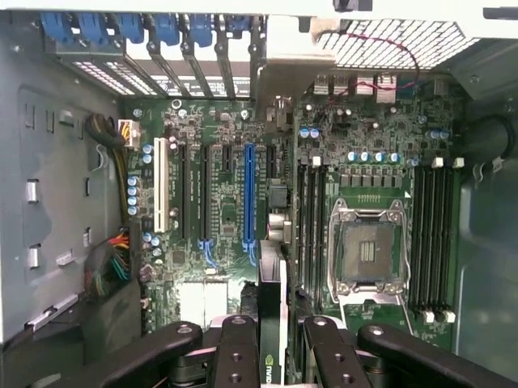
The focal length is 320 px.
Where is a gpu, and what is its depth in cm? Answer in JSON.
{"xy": [270, 299], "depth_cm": 12.6}
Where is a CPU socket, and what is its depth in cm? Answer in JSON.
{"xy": [369, 250], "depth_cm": 31.2}
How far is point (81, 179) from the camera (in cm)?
23.6
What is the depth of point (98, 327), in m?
0.211
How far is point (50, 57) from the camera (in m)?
0.195
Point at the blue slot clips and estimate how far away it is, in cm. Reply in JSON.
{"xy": [133, 28], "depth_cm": 17.7}
